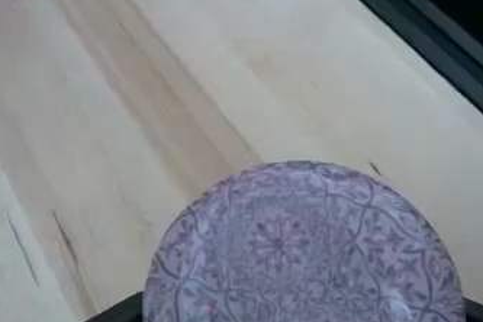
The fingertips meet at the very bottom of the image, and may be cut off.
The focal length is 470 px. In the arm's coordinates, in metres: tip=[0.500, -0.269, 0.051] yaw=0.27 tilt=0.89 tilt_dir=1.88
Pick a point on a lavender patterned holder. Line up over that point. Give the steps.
Lavender patterned holder: pixel (305, 314)
Spot straight below the gripper: (299, 312)
Offset right in the picture ~ 0.000 m
Offset up in the picture ~ -0.010 m
Picture right, in the arm's axes = (cos(yaw), sin(yaw)) = (cos(0.27), sin(0.27)) = (0.964, 0.267)
Picture up, in the arm's axes = (-sin(yaw), cos(yaw)) = (-0.267, 0.964)
Move = offset right * picture right + offset up * picture up = 0.000 * (0.964, 0.267) + (-0.010) * (-0.267, 0.964) = (0.003, -0.010) m
Target = tip + move = (0.500, -0.269) + (0.003, -0.010) = (0.503, -0.279) m
Length of the move = sqrt(0.003**2 + (-0.010)**2) = 0.010 m
Lined up before moving (within 0.02 m)? 0.010 < 0.02, so yes
